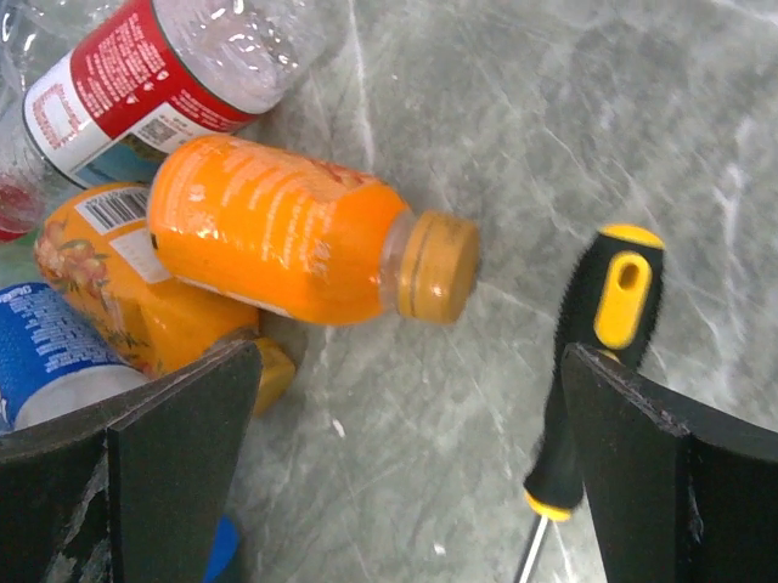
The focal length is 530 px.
Operator: Someone sees this photo reflected in a mirror. Which half, right or left, should they look at to find the yellow-handled screwdriver near (613, 292)?
Robot: left
Operator: If the yellow-handled screwdriver near (613, 292) is going to bump into the bottle near (283, 230) by moving sideways, it has to move which way in the picture, left or right?
Robot: left
